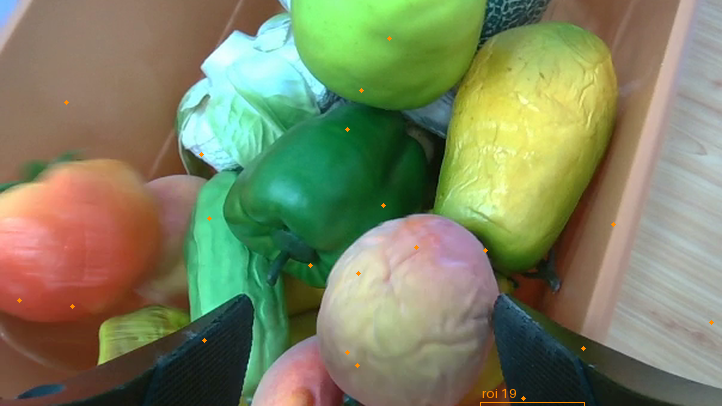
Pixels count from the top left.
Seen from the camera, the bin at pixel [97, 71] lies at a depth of 25 centimetres.
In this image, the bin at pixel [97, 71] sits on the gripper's left.
